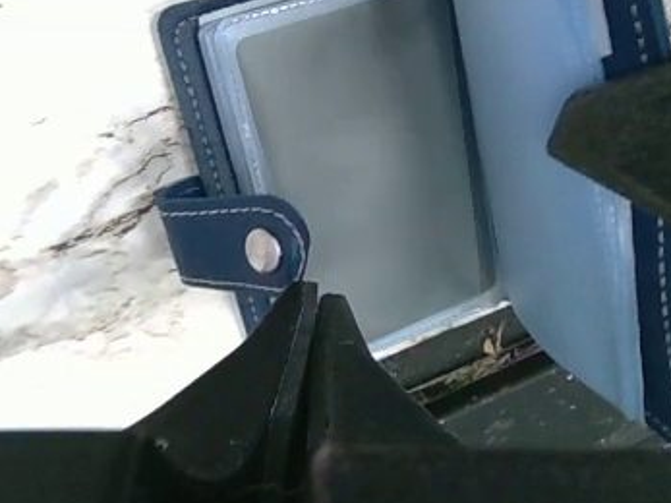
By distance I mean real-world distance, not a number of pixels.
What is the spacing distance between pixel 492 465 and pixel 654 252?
0.384 ft

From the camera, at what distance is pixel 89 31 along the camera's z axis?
162mm

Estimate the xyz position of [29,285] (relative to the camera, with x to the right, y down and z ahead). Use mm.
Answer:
(-73, 8, 181)

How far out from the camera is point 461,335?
0.803ft

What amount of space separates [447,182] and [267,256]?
0.215ft

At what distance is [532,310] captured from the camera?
0.618ft

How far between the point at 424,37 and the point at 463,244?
5.8cm

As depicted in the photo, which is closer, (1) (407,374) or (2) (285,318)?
(2) (285,318)

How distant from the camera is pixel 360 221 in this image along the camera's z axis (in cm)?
19.6

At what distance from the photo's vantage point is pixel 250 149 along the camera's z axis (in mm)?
175

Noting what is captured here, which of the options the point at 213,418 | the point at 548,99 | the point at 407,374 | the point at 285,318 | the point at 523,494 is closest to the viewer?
the point at 523,494

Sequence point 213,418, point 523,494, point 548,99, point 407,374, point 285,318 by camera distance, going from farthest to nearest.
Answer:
point 407,374
point 548,99
point 285,318
point 213,418
point 523,494

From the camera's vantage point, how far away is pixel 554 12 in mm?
133

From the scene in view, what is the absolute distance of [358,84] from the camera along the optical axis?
0.18m

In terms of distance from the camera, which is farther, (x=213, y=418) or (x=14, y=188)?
(x=14, y=188)

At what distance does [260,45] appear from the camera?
170mm

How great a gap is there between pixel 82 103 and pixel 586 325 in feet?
0.40

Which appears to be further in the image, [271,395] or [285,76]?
[285,76]

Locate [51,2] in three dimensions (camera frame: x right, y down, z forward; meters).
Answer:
(-0.060, -0.052, 0.157)

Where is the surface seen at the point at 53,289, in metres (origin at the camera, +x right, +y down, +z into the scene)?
(-0.068, 0.009, 0.183)

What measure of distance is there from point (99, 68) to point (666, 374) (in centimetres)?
13.4

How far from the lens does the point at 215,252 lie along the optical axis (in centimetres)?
16.5

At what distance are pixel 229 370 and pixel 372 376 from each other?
0.74 inches
